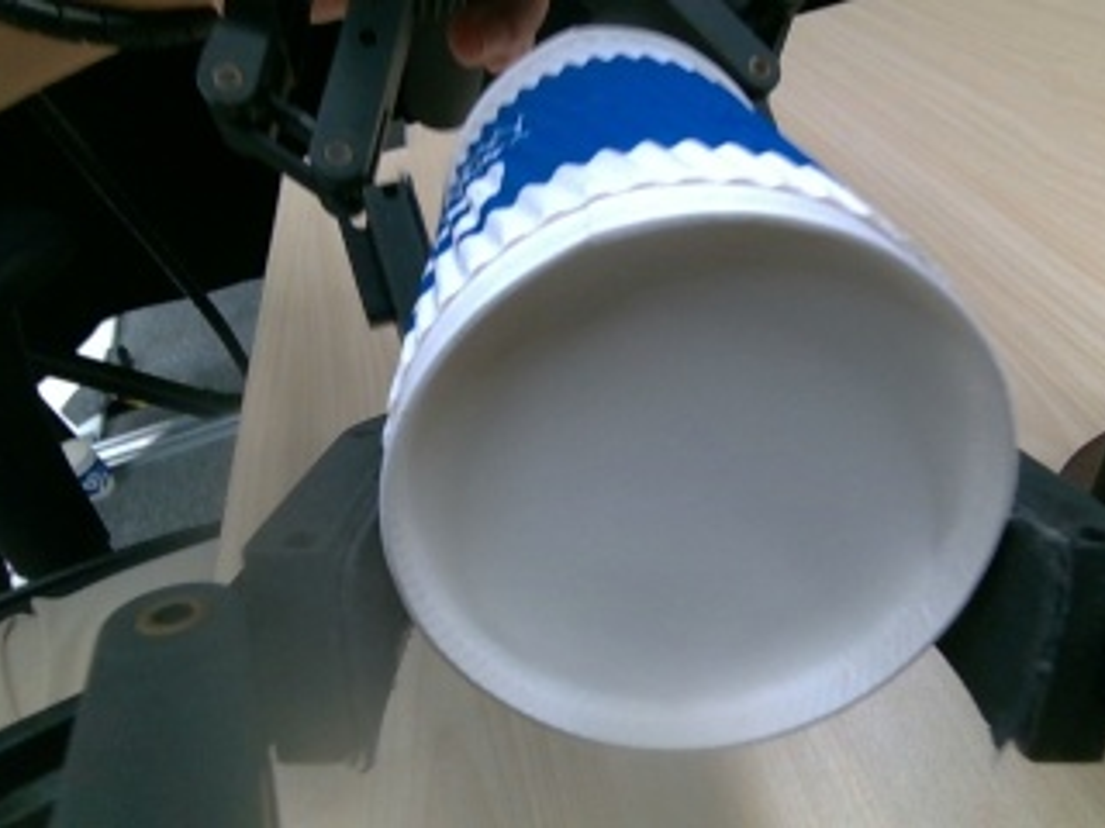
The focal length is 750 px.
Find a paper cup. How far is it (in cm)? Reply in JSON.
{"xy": [699, 474], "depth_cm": 7.4}
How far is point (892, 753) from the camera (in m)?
0.17
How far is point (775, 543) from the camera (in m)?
0.08
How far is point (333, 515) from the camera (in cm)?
7.4
